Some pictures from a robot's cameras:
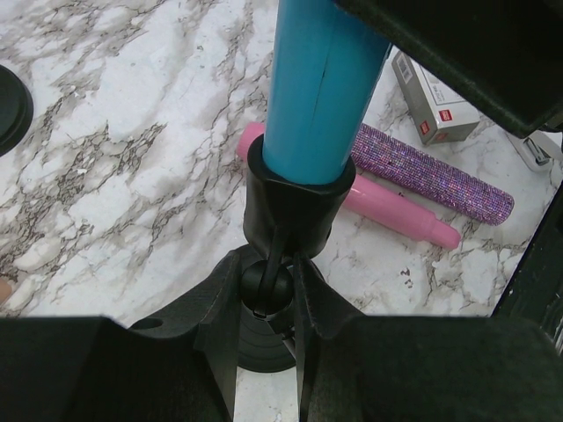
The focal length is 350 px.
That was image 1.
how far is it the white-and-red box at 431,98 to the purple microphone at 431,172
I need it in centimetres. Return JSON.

{"estimate_cm": 8.8}

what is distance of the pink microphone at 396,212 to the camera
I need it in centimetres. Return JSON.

{"estimate_cm": 32.7}

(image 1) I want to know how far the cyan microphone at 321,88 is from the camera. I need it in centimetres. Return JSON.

{"estimate_cm": 9.6}

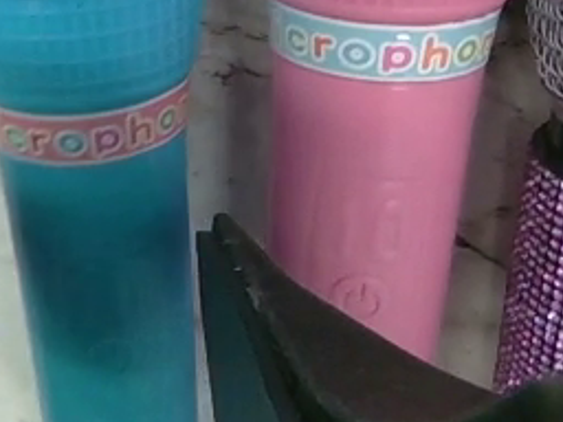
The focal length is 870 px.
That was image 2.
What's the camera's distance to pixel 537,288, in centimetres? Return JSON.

{"estimate_cm": 16.1}

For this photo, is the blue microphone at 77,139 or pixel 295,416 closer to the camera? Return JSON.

{"estimate": "pixel 295,416"}

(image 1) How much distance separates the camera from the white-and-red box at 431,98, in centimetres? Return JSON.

{"estimate_cm": 36.5}

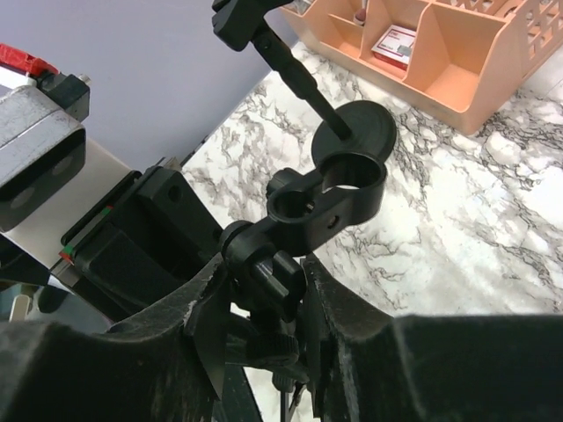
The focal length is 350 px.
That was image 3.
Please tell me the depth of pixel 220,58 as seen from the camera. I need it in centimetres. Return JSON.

{"estimate_cm": 59.2}

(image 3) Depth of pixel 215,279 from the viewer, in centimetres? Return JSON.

{"estimate_cm": 10.9}

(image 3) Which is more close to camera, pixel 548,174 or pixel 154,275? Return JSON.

{"estimate": "pixel 154,275"}

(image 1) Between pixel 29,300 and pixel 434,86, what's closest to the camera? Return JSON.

{"estimate": "pixel 29,300"}

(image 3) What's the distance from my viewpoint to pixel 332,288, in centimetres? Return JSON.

{"estimate_cm": 9.8}

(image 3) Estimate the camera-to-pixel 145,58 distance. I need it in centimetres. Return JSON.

{"estimate_cm": 54.4}

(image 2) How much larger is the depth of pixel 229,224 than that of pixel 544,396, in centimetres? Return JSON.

{"estimate_cm": 10.1}

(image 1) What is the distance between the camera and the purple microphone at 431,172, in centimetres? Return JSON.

{"estimate_cm": 33.8}

